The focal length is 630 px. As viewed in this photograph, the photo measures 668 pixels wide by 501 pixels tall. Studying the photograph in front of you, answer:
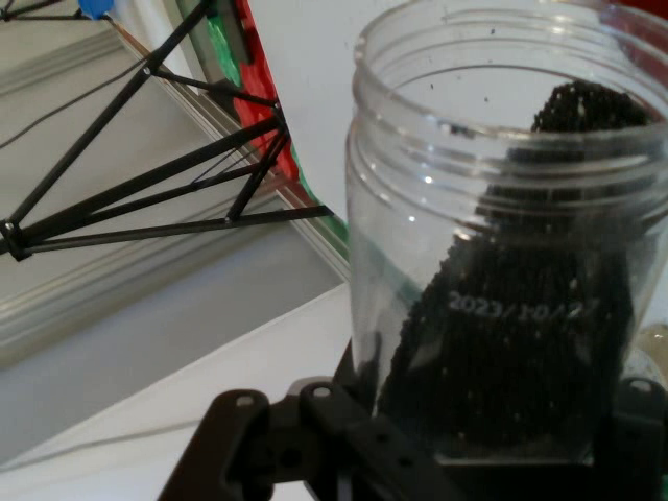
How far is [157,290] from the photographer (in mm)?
1155

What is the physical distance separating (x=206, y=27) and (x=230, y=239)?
0.41 metres

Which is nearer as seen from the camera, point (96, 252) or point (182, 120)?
point (96, 252)

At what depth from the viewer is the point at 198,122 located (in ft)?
5.42

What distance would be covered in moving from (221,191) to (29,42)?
5.290ft

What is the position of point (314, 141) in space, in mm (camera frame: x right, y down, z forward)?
(-24, -133, 771)

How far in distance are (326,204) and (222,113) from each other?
77.3 centimetres

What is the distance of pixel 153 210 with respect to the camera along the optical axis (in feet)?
4.13

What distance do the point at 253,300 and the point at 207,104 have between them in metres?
0.72

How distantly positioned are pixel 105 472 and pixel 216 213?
1.707ft

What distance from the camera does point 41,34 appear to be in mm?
2431

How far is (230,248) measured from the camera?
1.20 m

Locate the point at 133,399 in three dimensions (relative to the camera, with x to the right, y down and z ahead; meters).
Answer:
(-0.297, 0.221, 0.939)

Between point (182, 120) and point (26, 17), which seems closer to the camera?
point (182, 120)

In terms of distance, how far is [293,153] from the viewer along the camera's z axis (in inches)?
42.14

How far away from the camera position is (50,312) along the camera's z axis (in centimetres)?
114.1

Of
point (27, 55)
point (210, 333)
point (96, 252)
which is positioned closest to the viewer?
point (210, 333)

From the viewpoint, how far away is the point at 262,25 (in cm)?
74.8

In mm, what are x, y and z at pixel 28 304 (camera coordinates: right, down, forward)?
(-544, 97, 1135)

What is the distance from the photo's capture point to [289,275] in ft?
3.59

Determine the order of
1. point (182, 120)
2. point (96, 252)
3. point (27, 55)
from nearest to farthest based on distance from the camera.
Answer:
point (96, 252)
point (182, 120)
point (27, 55)

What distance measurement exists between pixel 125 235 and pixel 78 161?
2.988 feet
